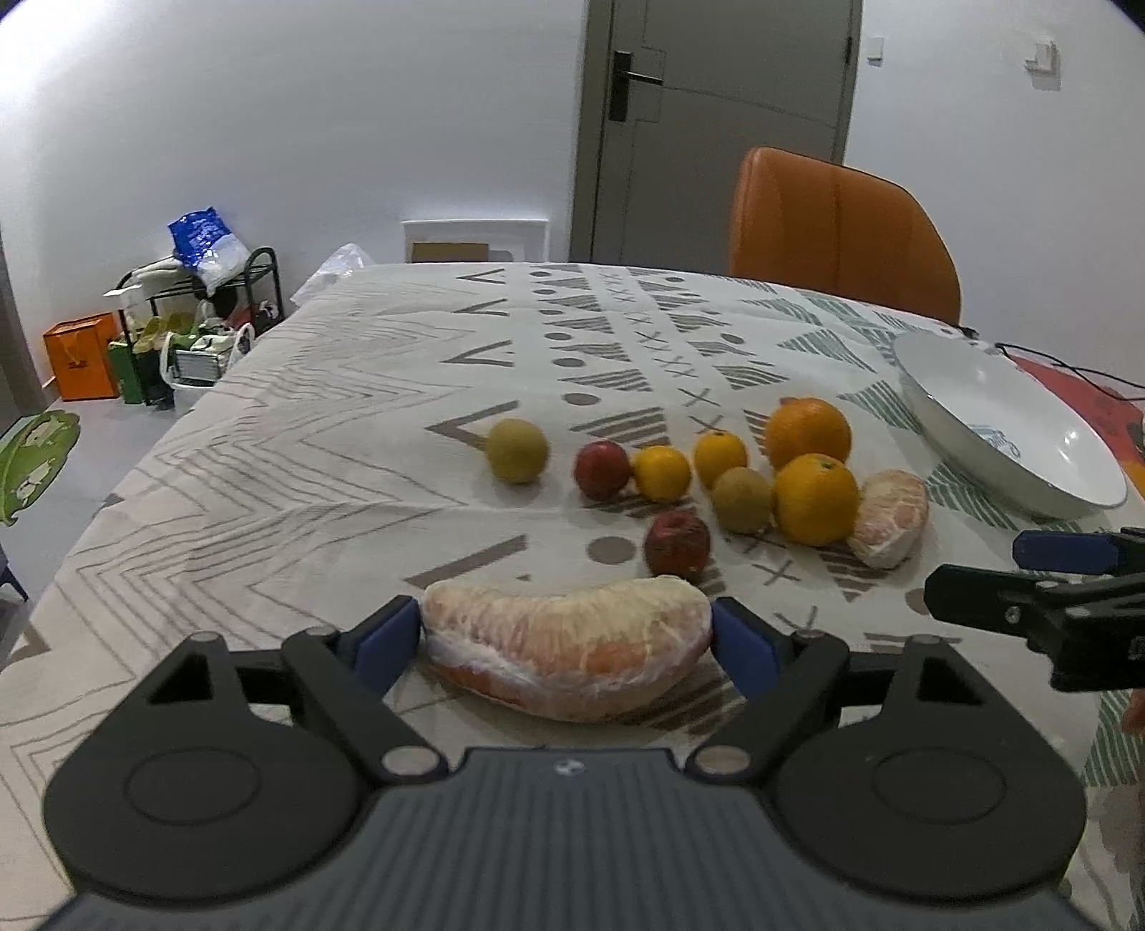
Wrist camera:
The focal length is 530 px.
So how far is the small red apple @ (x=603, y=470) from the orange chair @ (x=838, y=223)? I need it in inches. 30.1 in.
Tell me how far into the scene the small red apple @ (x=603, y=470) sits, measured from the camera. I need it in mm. 208 mm.
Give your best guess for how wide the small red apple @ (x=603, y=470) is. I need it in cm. 2.4 cm.
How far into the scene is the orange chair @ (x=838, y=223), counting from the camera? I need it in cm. 70.3 cm.
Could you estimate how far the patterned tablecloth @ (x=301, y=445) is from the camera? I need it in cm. 22.6 cm.
